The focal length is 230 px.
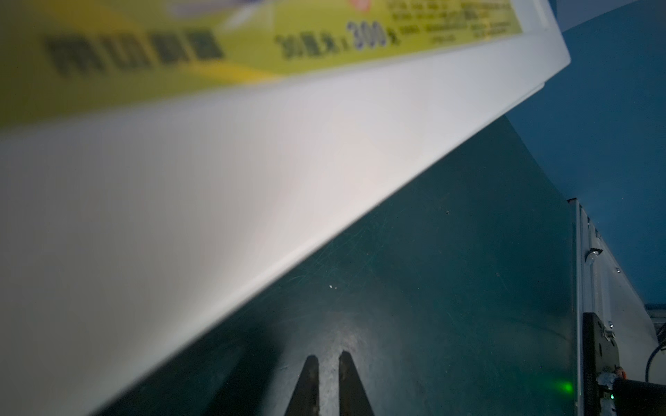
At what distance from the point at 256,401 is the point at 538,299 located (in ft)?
0.970

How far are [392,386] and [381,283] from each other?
55 millimetres

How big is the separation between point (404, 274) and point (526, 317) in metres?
0.162

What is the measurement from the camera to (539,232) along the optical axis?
0.290m

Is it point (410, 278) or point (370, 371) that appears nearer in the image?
point (370, 371)

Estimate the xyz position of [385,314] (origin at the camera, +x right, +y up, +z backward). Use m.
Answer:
(0.035, -0.054, -0.147)

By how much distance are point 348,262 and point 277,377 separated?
0.066m

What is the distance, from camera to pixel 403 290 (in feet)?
0.526

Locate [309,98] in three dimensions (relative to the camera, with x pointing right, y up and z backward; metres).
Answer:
(-0.004, 0.025, -0.051)

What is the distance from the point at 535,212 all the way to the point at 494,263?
14.1 centimetres

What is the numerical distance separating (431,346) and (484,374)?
6.1 cm

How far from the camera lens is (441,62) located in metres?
0.071

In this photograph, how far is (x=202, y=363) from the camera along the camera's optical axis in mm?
96

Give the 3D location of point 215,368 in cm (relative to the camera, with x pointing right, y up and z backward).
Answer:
(-4.8, -5.7, -9.7)

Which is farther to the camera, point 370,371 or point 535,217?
point 535,217

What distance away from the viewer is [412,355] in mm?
150

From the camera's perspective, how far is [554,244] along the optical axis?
307 millimetres

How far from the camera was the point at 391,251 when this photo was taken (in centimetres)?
16.3

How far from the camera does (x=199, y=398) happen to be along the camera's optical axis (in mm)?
93

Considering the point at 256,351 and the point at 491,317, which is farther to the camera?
the point at 491,317

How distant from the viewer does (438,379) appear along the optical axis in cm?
15.6

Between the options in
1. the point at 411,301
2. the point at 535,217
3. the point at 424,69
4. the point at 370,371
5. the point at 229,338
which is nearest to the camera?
the point at 424,69

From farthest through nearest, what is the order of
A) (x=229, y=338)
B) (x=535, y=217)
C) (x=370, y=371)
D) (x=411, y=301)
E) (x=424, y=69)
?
(x=535, y=217)
(x=411, y=301)
(x=370, y=371)
(x=229, y=338)
(x=424, y=69)
